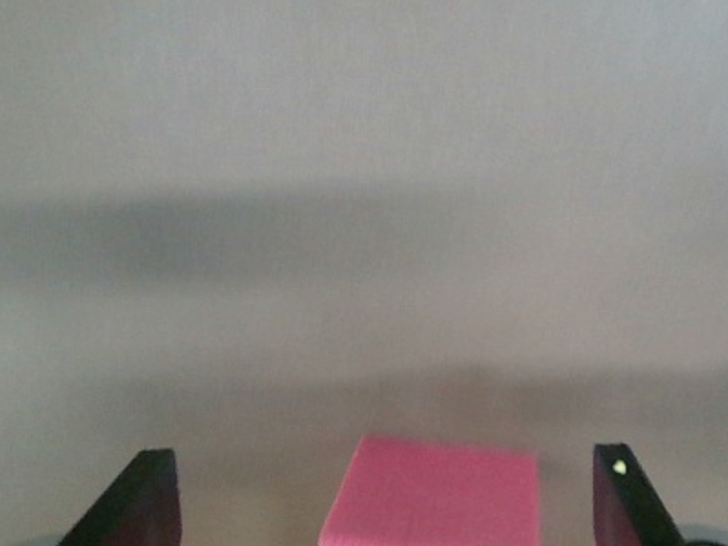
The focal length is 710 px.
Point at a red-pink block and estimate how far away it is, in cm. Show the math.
Position in the image: (433, 534)
Edges: (322, 535), (540, 535)
Span in pixels = 540 - 322 = 218 px
Real span: about 6.1 cm
Distance from the camera = focal length * real span / span in pixels = 710 * 6.1 / 218 = 19.9 cm
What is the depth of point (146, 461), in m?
0.140
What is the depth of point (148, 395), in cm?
25.6
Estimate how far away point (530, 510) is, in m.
0.209
